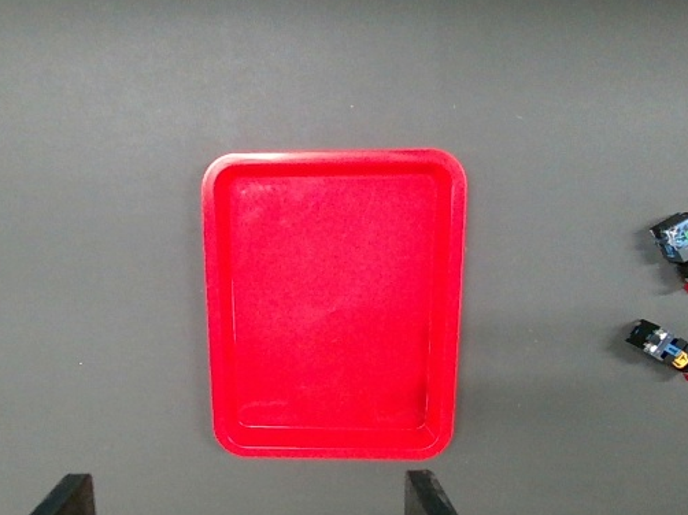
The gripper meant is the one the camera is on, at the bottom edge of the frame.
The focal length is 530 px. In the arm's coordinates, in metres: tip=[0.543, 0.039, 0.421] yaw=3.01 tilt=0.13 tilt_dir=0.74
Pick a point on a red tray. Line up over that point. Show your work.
Red tray: at (333, 248)
Going straight down, the gripper lands at: (307, 291)
Gap right in the image ≈ 0.028 m
Gap up in the image ≈ 0.046 m
Image right, in the arm's axes = (cos(yaw), sin(yaw)) = (cos(3.01), sin(3.01)) = (-0.991, 0.131)
Image up, in the arm's axes = (-sin(yaw), cos(yaw)) = (-0.131, -0.991)
Move = gap right * image right + gap up * image up = 0.028 * (-0.991, 0.131) + 0.046 * (-0.131, -0.991) = (-0.034, -0.042) m
New position = tip + move = (0.543, 0.039) + (-0.034, -0.042) = (0.509, -0.003) m
Length of the move = sqrt((-0.034)^2 + (-0.042)^2) = 0.054 m
Lined up already (within 0.02 m)? 0.054 >= 0.02, so no
